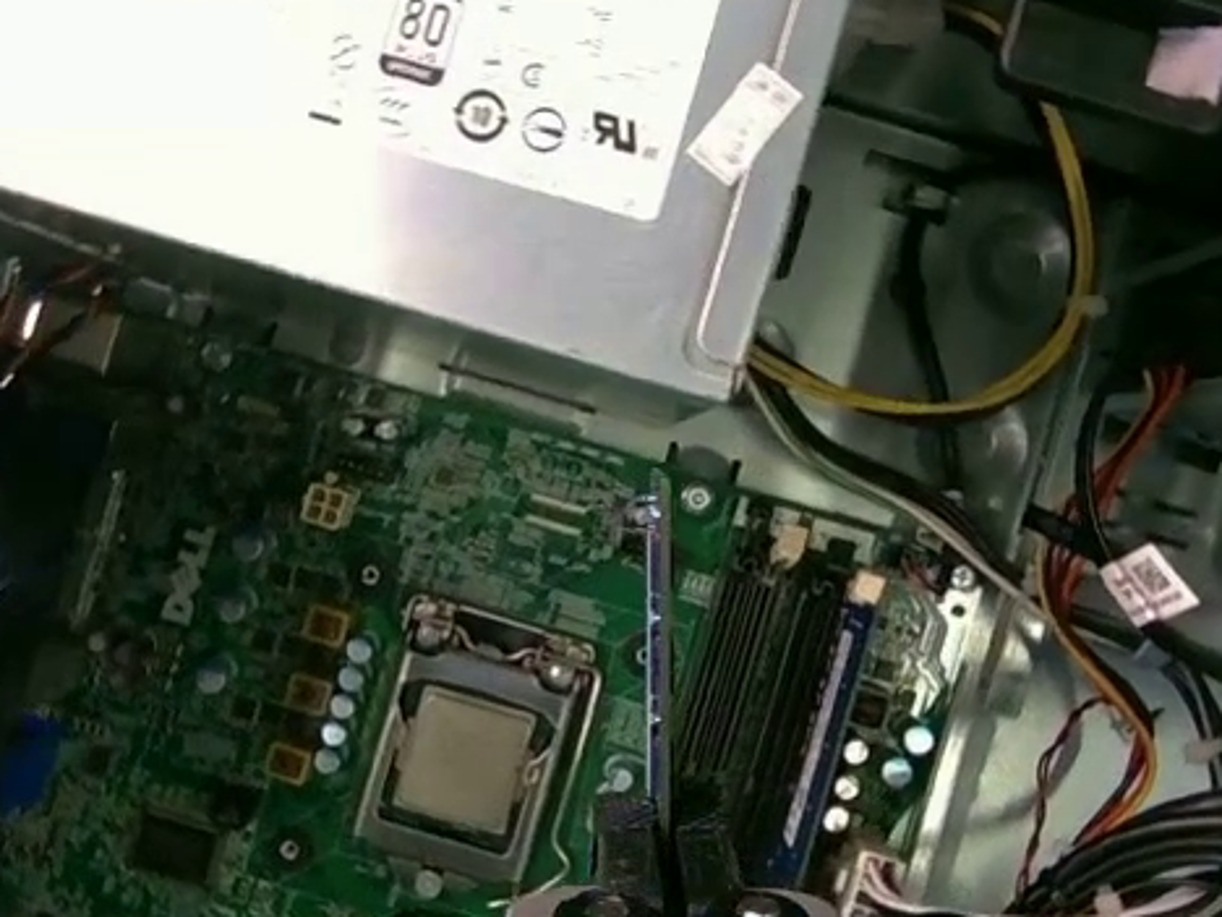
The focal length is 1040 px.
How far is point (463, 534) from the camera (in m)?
0.271
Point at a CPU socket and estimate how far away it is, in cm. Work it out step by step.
Position in the image: (494, 696)
Edge pixels: (440, 869), (510, 623)
Apparent size = √((510 − 440)² + (869 − 623)²) = 256 px
Real size ≈ 6.6 cm
Depth = focal length × real size ÷ apparent size = 1040 × 6.6 ÷ 256 = 26.8 cm
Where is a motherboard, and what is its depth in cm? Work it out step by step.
Position in the image: (338, 701)
Edge pixels: (71, 635), (845, 833)
Apparent size = √((845 − 71)² + (833 − 635)²) = 799 px
Real size ≈ 20.5 cm
Depth = focal length × real size ÷ apparent size = 1040 × 20.5 ÷ 799 = 26.7 cm
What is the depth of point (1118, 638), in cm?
24.9
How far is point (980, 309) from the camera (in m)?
0.283
